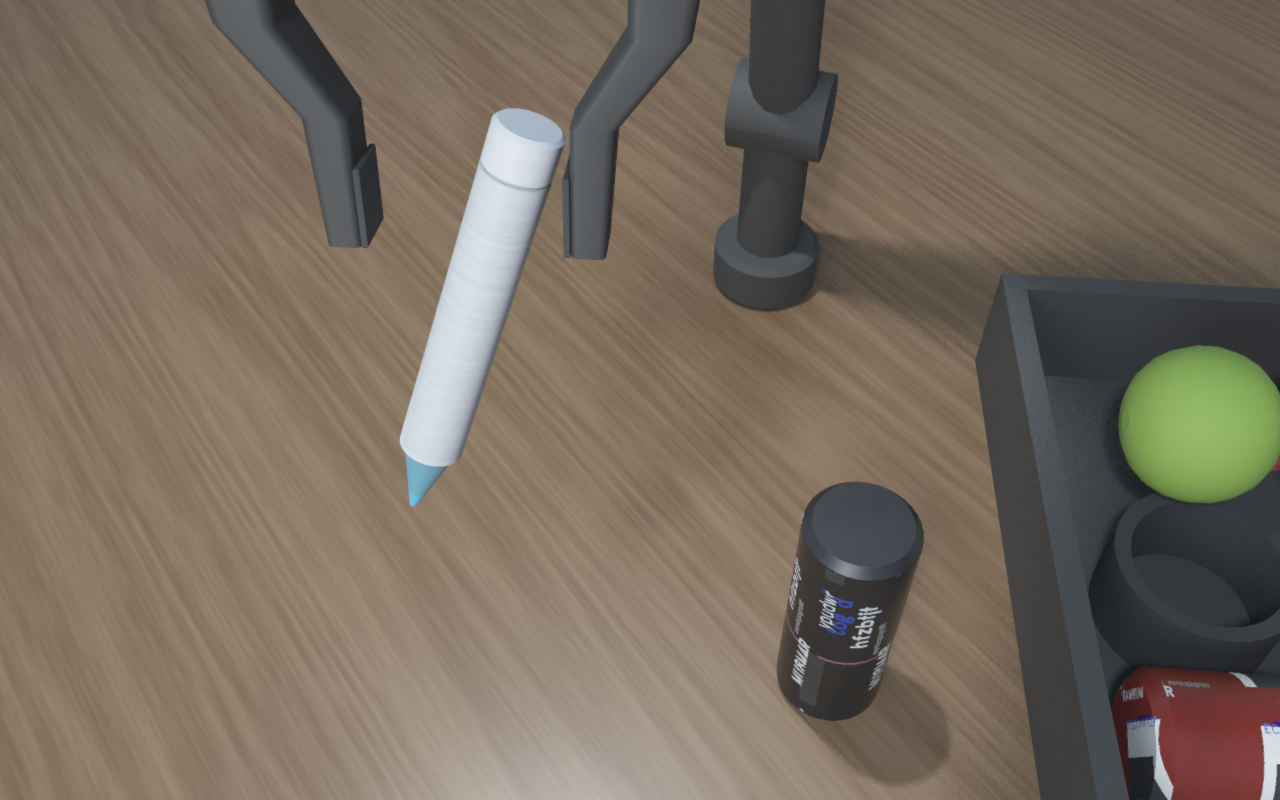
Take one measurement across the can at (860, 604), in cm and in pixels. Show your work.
Actual size ~ 5.1 cm
Edges: (790, 587), (901, 615)
Size in pixels = sqrt((901 - 790)**2 + (615 - 587)**2) = 114 px
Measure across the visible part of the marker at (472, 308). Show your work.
Actual size ~ 1.6 cm
Edges: (440, 298), (506, 319)
Size in pixels = sqrt((506 - 440)**2 + (319 - 298)**2) = 69 px
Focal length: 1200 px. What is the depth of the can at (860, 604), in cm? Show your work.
Distance from the camera = focal length * actual size / size in pixels = 1200 * 5.1 / 114 = 53.7 cm
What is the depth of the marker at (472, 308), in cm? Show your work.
Distance from the camera = focal length * actual size / size in pixels = 1200 * 1.6 / 69 = 27.8 cm
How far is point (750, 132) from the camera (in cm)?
71.1
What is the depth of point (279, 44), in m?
0.241
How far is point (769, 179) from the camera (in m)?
0.739
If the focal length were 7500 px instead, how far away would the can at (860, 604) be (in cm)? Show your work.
Distance from the camera = focal length * actual size / size in pixels = 7500 * 5.1 / 114 = 335.5 cm
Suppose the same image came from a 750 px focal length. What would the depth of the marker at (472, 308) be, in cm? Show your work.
Distance from the camera = focal length * actual size / size in pixels = 750 * 1.6 / 69 = 17.4 cm
